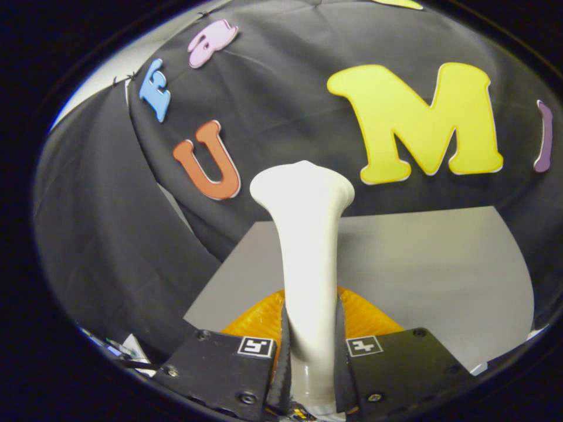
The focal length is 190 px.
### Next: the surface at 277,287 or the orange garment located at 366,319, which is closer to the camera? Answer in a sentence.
In the comparison between the surface at 277,287 and the orange garment located at 366,319, the closer to the camera is the orange garment located at 366,319.

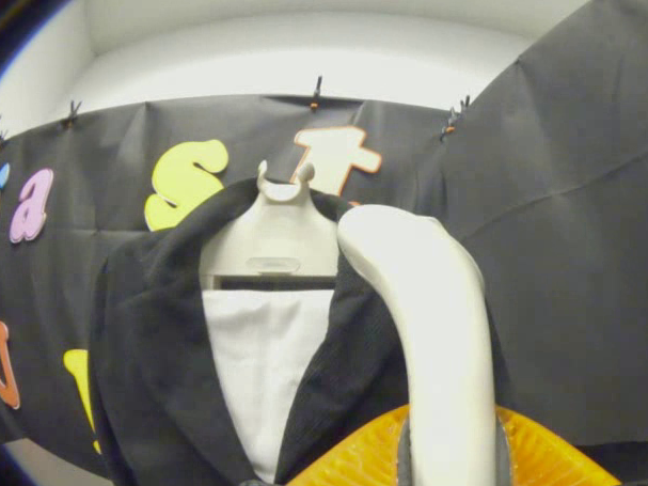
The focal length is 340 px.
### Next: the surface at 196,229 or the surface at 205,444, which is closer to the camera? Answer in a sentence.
In the comparison between the surface at 196,229 and the surface at 205,444, the closer to the camera is the surface at 205,444.

